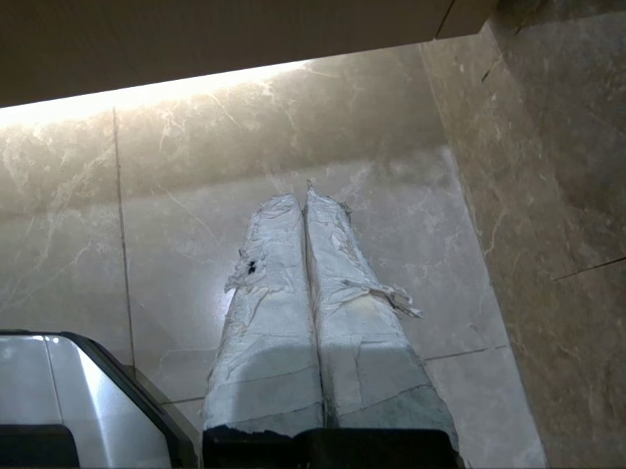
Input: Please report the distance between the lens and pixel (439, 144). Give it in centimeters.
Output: 84.4
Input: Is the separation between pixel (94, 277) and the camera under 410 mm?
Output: no
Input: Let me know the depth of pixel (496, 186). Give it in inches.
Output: 28.0
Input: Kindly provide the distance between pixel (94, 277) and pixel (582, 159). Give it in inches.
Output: 27.0
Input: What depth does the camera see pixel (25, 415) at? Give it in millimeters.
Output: 430
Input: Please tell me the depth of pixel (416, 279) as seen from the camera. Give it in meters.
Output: 0.761
